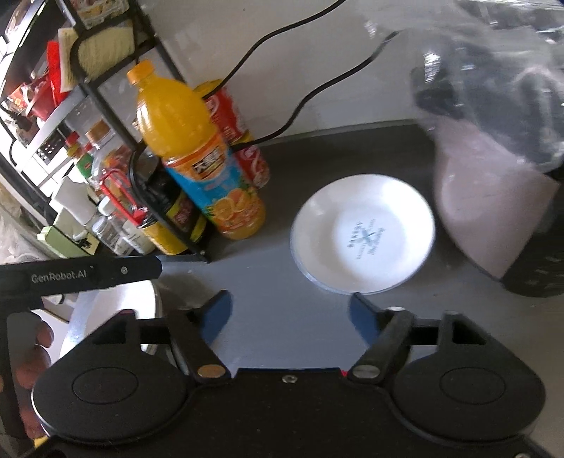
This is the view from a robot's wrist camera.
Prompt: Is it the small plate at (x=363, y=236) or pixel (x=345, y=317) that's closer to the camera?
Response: pixel (x=345, y=317)

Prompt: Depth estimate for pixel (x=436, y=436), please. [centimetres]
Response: ~3.2 cm

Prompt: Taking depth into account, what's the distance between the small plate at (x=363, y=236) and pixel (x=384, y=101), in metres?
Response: ~0.221 m

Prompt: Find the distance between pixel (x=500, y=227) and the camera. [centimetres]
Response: ~17.6 cm

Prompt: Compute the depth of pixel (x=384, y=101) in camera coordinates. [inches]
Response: ~14.1 in

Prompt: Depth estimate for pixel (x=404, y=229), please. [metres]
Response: ~0.313 m

